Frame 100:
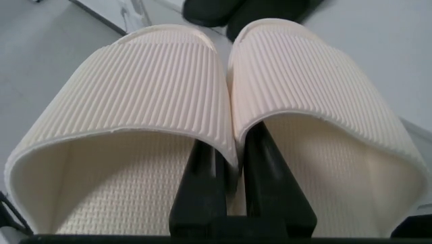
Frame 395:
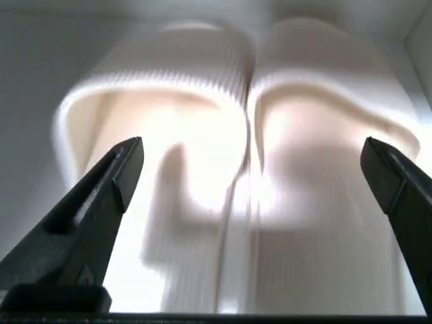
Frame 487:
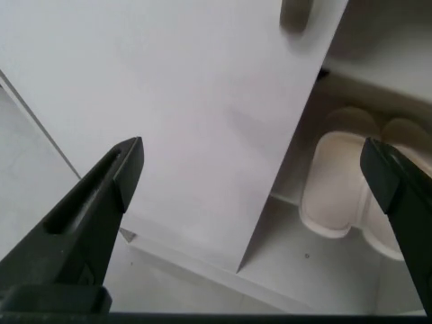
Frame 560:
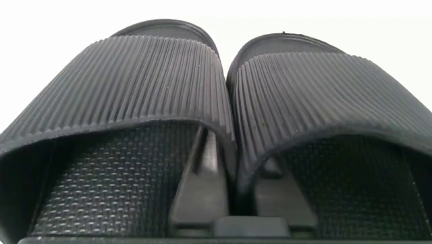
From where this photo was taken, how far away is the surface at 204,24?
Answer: Roughly 176 mm
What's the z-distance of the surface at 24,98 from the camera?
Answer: Roughly 231 mm
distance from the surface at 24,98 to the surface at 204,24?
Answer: Roughly 208 mm
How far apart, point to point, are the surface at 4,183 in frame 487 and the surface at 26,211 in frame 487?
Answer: Roughly 108 mm
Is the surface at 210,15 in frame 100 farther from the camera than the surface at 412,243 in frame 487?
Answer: Yes
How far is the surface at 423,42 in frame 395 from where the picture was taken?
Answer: Roughly 225 mm
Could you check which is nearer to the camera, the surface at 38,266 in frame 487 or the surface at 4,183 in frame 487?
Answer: The surface at 38,266 in frame 487
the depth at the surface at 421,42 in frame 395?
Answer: Roughly 226 mm
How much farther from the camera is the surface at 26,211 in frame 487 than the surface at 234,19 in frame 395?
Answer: 467 mm
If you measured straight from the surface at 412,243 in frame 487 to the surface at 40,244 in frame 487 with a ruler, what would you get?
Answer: Roughly 105 mm
